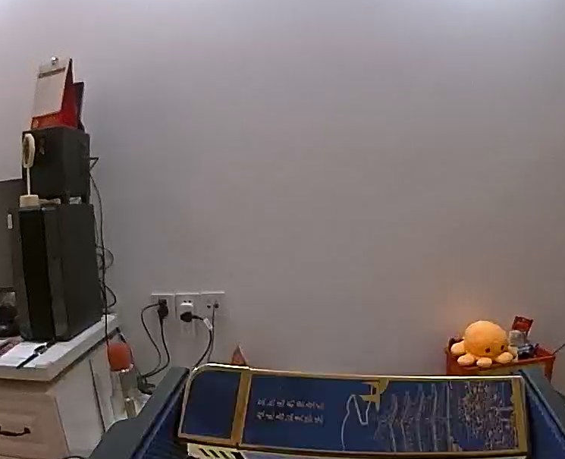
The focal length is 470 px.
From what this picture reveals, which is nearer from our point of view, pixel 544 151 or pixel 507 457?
pixel 507 457

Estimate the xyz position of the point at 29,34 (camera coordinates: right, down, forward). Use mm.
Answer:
(-959, -715, 1445)

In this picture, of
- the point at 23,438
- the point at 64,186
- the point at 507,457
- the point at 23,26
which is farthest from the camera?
the point at 23,26

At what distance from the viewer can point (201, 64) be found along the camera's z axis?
144.9 cm

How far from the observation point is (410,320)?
1.482 metres

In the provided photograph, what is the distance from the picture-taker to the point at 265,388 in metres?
0.100

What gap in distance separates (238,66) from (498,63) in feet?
2.937

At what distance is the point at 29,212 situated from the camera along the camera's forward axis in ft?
3.683

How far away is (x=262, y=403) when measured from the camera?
0.097 meters

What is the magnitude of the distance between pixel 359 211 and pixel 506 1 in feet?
3.186

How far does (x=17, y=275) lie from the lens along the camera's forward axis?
3.699ft

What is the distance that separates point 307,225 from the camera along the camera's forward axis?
146.9 cm

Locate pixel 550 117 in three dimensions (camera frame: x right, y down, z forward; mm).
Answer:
(952, -416, 1451)

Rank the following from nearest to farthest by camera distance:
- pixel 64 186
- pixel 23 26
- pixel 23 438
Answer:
pixel 23 438
pixel 64 186
pixel 23 26

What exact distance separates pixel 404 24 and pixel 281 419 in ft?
5.201

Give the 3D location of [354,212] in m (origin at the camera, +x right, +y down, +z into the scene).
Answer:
(0.227, -0.056, 1.467)

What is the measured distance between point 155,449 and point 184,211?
4.641 ft

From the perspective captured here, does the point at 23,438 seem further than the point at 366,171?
No

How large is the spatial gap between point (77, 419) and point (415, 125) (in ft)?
4.352

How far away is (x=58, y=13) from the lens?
144.2cm

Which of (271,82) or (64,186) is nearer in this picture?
(64,186)

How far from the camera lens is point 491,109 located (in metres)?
1.451

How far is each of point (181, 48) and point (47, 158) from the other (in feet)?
1.872
